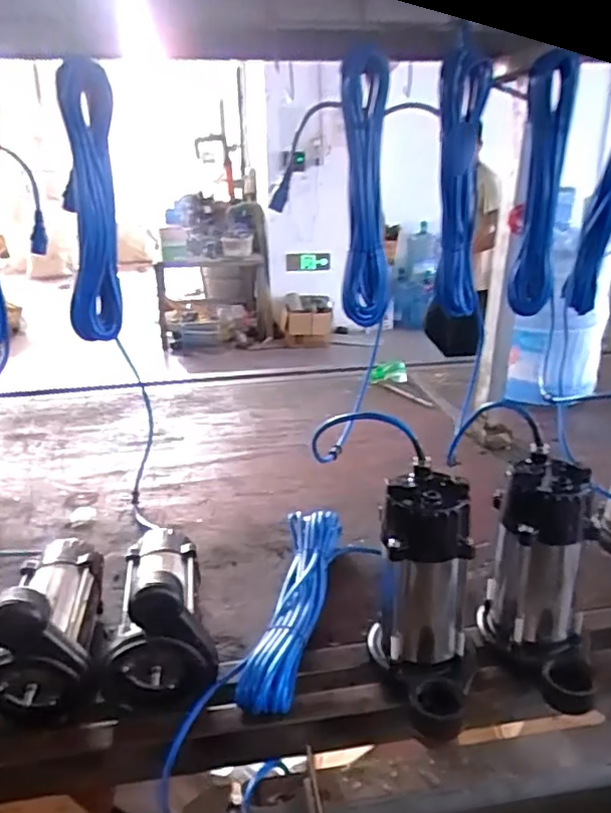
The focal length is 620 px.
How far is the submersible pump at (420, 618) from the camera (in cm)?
65.0
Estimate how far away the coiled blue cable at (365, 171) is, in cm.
85.8
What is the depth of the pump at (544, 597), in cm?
66.6
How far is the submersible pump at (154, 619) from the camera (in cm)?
73.4
